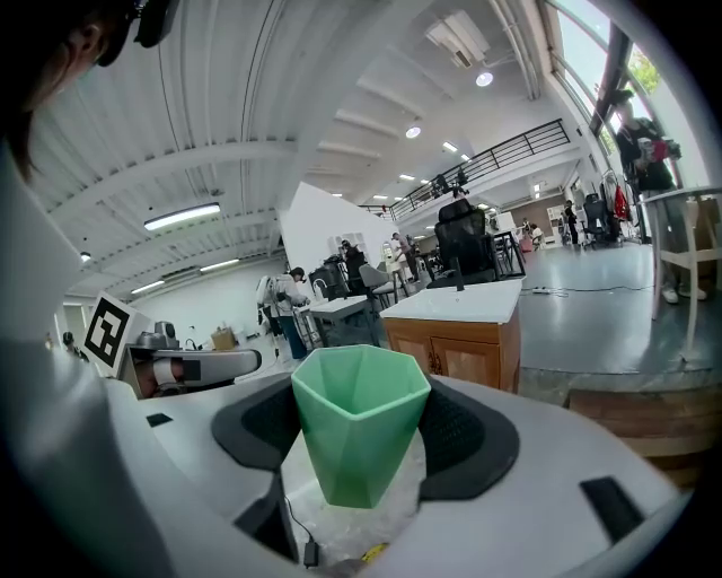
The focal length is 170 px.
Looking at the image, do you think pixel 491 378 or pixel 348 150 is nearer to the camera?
pixel 491 378

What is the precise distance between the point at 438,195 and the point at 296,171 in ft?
18.618

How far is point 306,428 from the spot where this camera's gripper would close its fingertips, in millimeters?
45

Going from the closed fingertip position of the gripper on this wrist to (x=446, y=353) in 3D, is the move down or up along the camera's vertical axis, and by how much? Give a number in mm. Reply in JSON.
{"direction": "down", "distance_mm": 203}

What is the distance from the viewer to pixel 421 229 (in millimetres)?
7003

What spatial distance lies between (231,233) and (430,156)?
7.052 m

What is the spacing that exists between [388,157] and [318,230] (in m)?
5.306

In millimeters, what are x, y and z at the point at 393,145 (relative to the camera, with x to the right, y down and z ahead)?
(1269, -5968, 5720)

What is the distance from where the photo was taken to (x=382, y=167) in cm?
654.2

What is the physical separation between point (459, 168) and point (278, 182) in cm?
601.2

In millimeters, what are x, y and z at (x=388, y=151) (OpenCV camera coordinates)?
(1110, -5830, 5996)

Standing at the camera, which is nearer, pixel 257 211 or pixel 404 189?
pixel 257 211

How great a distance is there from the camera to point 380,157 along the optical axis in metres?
6.387

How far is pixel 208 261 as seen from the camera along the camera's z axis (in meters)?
3.943

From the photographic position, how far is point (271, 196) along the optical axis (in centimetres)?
272.2

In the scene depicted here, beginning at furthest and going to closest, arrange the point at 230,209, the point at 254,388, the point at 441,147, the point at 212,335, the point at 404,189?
the point at 404,189 → the point at 441,147 → the point at 212,335 → the point at 230,209 → the point at 254,388

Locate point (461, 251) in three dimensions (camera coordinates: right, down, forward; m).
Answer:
(0.925, -0.364, 1.436)

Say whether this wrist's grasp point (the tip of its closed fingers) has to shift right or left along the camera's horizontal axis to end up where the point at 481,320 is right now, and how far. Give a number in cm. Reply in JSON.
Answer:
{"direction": "right", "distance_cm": 38.8}

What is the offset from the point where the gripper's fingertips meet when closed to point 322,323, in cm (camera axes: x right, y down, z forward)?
(-48.3, 35.2, 192.7)

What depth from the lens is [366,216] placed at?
4879mm

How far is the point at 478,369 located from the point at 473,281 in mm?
725

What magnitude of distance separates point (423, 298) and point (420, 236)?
23.019ft

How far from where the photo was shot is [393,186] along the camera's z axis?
715.6 centimetres

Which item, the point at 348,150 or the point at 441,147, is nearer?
the point at 441,147

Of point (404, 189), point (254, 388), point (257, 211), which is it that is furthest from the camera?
point (404, 189)

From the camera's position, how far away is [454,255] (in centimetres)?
149.6

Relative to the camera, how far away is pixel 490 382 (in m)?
0.481
